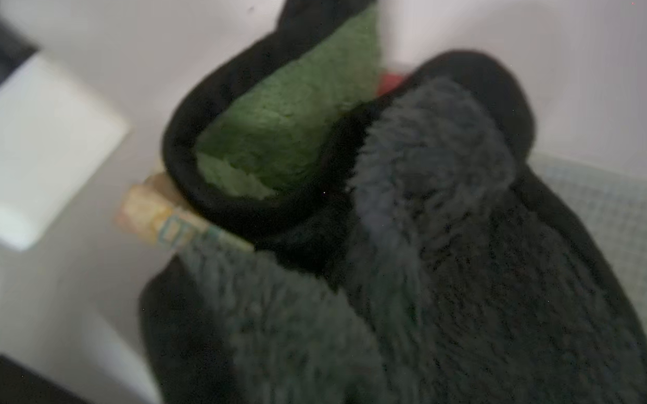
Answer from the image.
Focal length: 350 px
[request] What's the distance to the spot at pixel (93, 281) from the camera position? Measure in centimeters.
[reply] 12.0 centimeters
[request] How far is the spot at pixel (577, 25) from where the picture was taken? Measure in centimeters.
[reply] 9.8 centimeters
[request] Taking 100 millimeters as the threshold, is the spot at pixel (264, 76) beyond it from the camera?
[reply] no
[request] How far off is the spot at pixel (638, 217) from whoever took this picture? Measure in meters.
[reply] 0.100 meters
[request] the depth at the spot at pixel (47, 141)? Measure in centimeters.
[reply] 5.9 centimeters
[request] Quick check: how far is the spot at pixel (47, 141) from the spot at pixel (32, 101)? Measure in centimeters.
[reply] 0.7 centimeters
